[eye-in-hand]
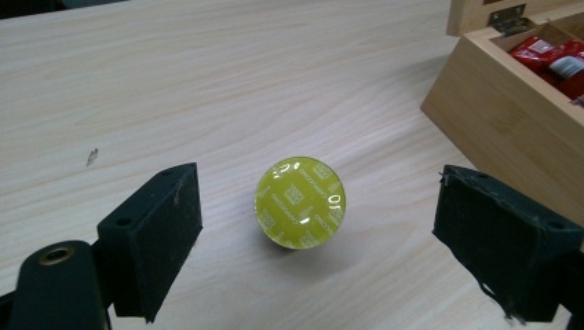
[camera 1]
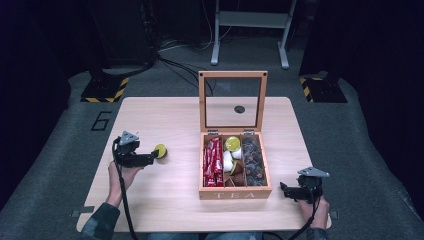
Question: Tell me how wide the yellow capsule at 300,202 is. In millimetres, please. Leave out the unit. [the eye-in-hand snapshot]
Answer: 52

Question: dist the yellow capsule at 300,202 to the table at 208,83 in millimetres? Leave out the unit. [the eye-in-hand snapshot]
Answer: 165

